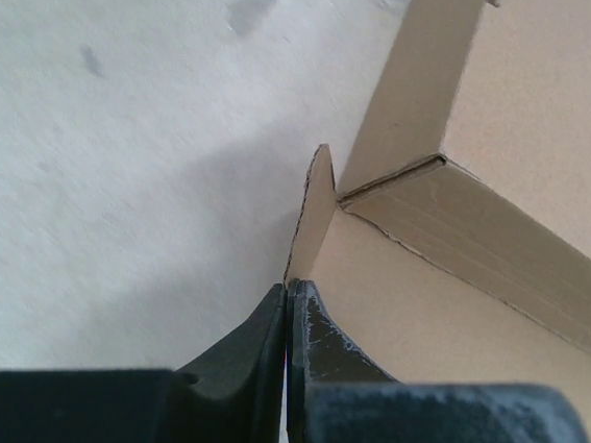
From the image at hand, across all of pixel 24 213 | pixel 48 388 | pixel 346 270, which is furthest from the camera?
pixel 346 270

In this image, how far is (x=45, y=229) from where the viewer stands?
138 millimetres

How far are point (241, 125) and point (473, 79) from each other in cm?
8.3

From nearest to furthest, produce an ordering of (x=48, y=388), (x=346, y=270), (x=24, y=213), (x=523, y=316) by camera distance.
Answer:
(x=48, y=388), (x=24, y=213), (x=346, y=270), (x=523, y=316)

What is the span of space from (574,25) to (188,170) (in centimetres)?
15.0

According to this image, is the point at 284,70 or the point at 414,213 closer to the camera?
the point at 414,213

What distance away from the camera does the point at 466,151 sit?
0.414 feet

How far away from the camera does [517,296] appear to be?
185 mm

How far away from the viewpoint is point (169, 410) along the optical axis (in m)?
0.038

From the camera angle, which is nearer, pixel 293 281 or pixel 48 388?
pixel 48 388

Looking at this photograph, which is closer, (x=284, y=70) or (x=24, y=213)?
(x=24, y=213)

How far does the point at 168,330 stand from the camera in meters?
0.147

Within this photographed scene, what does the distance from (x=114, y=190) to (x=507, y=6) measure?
0.469ft

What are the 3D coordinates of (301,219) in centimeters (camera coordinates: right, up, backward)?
(0.2, 0.1, -15.6)

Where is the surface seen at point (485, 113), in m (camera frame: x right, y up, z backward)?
(0.057, 0.033, -0.132)

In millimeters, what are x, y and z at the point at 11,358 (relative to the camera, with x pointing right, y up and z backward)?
(-79, -38, -130)

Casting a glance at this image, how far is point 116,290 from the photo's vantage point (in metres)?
0.143

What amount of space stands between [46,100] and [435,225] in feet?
0.441

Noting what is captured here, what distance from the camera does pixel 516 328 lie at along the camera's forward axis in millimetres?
198

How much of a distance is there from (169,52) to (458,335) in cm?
15.8

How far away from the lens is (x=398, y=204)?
15.3 centimetres

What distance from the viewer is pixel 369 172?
0.158 m

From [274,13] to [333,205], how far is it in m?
0.083
